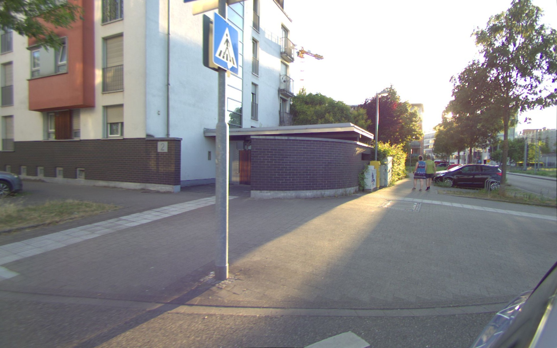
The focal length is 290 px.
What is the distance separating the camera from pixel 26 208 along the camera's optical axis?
7285 millimetres

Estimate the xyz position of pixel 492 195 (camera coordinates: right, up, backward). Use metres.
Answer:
(9.23, -1.02, -12.20)

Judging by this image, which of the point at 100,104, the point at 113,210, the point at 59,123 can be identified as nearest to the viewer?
the point at 113,210

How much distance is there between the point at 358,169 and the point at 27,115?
655 inches

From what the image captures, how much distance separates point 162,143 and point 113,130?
3.49m

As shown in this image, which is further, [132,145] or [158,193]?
[132,145]

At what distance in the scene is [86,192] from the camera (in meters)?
10.2

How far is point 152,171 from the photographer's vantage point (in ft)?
36.3

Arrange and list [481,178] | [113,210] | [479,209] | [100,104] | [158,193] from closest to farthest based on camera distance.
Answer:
[113,210]
[479,209]
[158,193]
[100,104]
[481,178]

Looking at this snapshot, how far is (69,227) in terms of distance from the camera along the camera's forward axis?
5729 mm

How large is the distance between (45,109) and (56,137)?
1.31 metres

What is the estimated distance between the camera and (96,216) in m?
6.66

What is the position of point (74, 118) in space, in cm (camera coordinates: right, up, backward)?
(-936, 236, -1345)

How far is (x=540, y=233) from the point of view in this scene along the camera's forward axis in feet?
20.3

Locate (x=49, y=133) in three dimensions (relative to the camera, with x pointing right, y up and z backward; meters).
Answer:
(-11.28, 1.77, -14.42)

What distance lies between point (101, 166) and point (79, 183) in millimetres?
1889

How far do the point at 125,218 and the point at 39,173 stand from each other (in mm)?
11801

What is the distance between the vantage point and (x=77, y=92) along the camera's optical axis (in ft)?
39.9

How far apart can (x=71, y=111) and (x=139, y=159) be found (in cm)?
515

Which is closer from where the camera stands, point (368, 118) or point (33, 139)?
point (33, 139)

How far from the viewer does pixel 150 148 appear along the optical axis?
36.2 feet

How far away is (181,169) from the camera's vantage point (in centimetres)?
1300

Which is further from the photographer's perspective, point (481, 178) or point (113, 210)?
point (481, 178)
